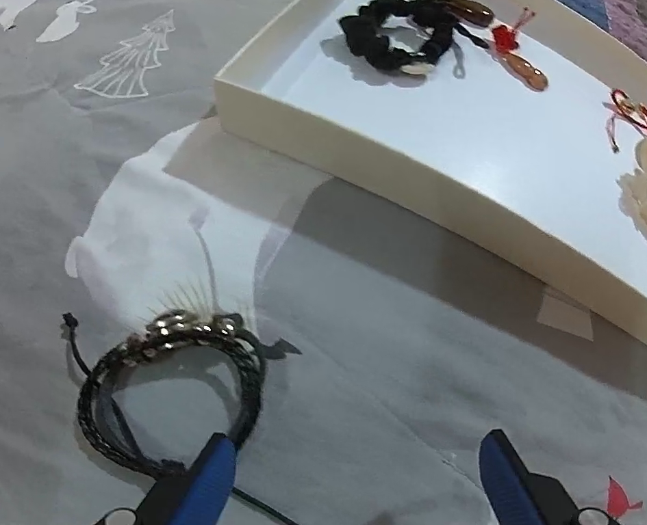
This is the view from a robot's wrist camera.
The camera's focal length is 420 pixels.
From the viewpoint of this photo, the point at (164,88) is 200 millimetres away.
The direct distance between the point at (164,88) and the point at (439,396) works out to 200 millimetres.
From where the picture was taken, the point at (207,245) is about 167 millimetres away.
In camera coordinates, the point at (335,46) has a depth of 223 millimetres.
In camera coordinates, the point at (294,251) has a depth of 170 millimetres.
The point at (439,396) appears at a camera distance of 153 millimetres.
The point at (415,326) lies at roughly 163 millimetres from the camera.
